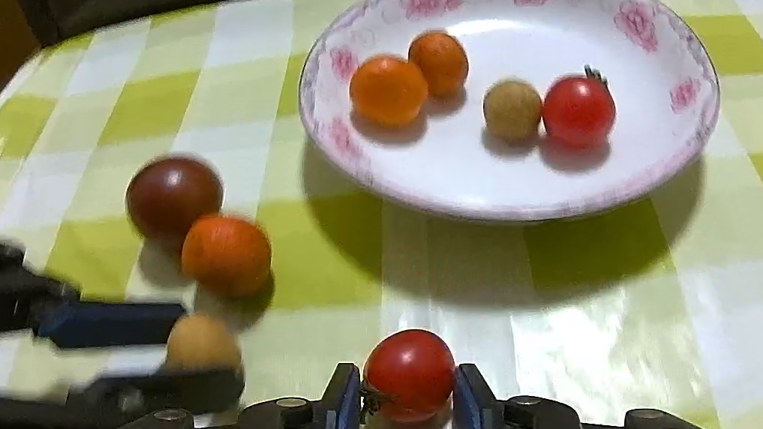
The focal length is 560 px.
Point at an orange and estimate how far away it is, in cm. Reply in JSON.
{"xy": [226, 256], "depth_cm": 18.7}
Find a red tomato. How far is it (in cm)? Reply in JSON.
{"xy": [410, 375], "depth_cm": 13.5}
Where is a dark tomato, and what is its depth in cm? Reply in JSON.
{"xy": [173, 196], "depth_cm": 19.9}
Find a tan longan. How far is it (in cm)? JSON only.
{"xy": [201, 343], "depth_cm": 16.4}
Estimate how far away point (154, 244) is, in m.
0.210
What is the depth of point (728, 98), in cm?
23.7
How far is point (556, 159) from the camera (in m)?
0.220
